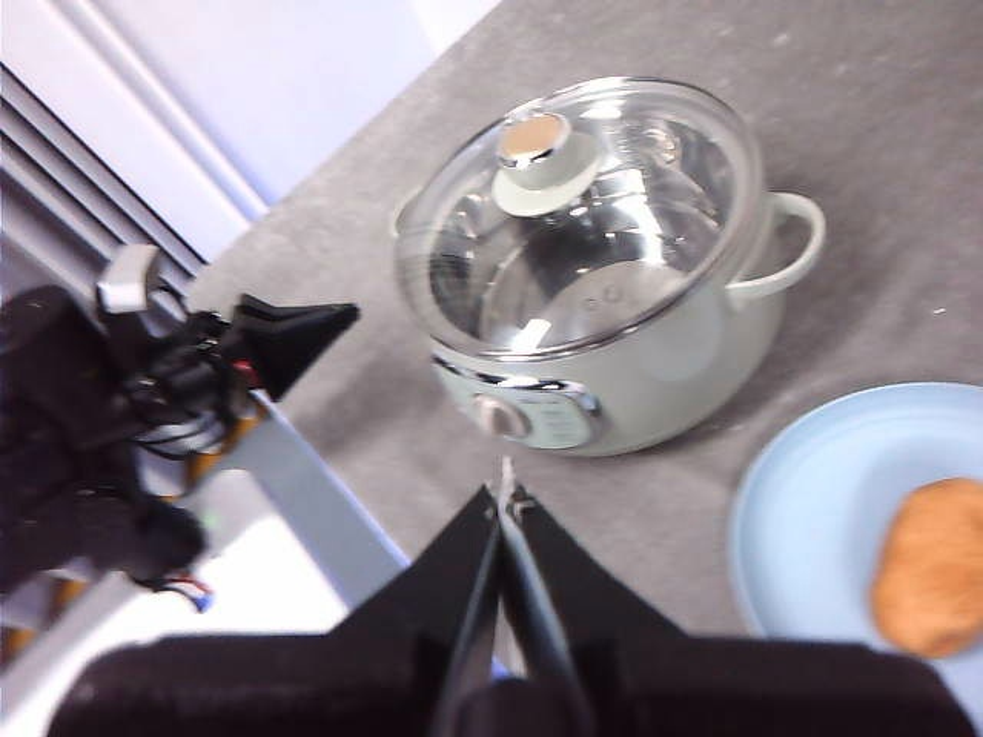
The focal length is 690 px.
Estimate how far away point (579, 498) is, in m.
0.476
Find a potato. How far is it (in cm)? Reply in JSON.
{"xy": [933, 567], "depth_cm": 32.2}
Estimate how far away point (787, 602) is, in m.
0.384
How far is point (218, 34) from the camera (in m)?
1.328
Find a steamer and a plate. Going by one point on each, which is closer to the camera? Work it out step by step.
Steamer: pixel (615, 294), depth: about 54.1 cm
Plate: pixel (799, 508), depth: about 41.0 cm
Comparison: 41.0 < 54.1
Answer: plate
